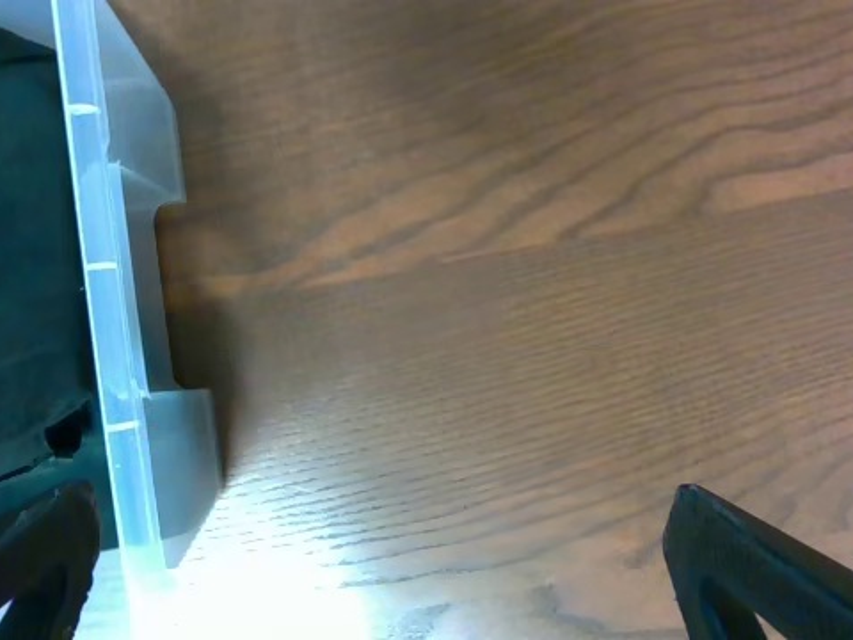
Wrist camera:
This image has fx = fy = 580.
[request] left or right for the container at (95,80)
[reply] Left
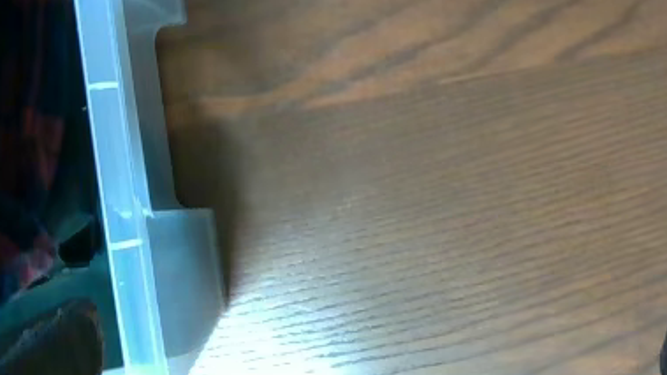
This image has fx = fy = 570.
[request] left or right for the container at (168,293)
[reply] Left
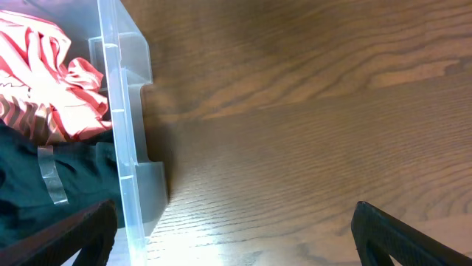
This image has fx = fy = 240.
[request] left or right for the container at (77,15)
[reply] Left
